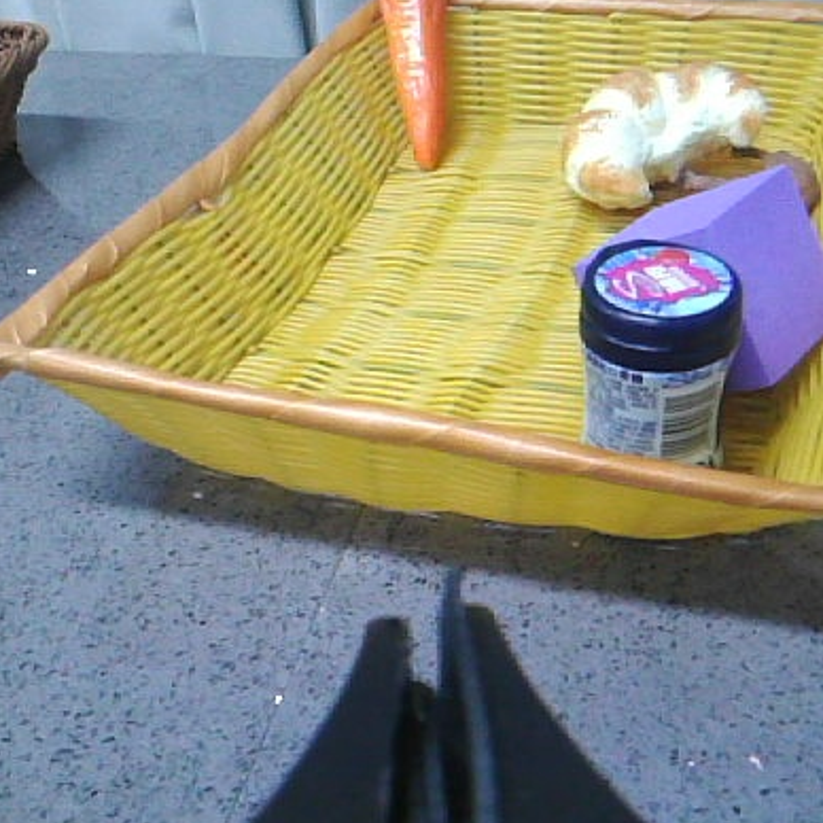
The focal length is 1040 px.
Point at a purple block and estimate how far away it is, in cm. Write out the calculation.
Pixel: (751, 221)
Edges: (688, 195), (816, 345)
Apparent size = √((816 - 688)² + (345 - 195)²) = 197 px
Actual size ≈ 6.9 cm
Depth = focal length · actual size / apparent size = 1040 · 6.9 / 197 = 36.4 cm
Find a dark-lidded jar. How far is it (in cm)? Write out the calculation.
Pixel: (658, 300)
Edges: (582, 337), (730, 361)
Apparent size = √((730 - 582)² + (361 - 337)²) = 150 px
Actual size ≈ 4.4 cm
Depth = focal length · actual size / apparent size = 1040 · 4.4 / 150 = 30.5 cm
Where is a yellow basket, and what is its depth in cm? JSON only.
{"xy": [323, 317], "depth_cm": 46.2}
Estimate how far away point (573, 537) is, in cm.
35.2
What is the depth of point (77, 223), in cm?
56.9
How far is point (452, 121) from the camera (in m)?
0.60
